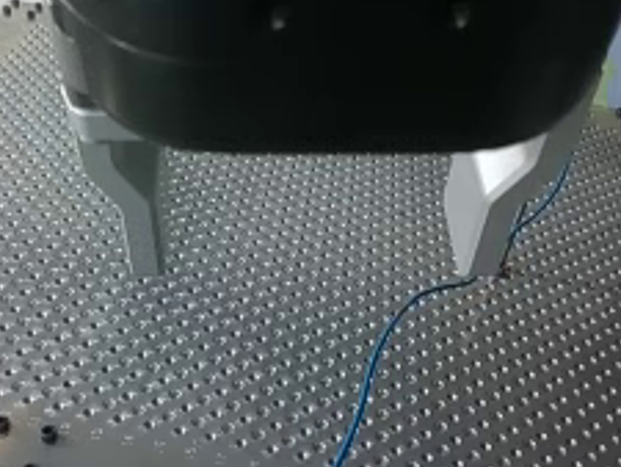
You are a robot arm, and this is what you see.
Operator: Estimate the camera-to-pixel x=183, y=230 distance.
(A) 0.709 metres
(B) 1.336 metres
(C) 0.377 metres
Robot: (A) 0.709 metres
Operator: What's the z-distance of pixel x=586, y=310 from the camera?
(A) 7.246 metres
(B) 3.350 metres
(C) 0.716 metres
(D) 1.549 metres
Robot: (C) 0.716 metres
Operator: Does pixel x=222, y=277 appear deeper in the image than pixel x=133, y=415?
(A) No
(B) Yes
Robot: (B) Yes
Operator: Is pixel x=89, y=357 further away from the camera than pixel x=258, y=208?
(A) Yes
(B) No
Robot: (B) No
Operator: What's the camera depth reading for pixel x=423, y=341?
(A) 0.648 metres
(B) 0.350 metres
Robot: (A) 0.648 metres
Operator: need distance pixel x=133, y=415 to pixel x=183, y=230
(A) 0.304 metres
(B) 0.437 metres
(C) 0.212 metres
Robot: (C) 0.212 metres
